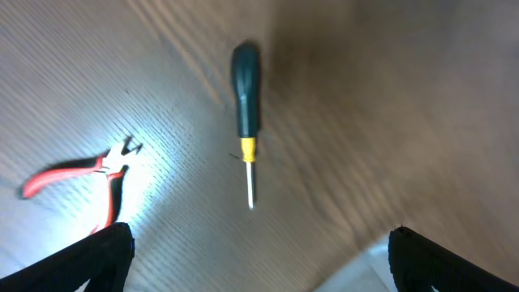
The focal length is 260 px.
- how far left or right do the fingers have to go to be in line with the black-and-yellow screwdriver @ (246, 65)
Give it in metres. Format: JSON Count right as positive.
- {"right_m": -0.013}
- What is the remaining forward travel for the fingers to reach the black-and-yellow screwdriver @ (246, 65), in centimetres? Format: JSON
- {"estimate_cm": 15.9}
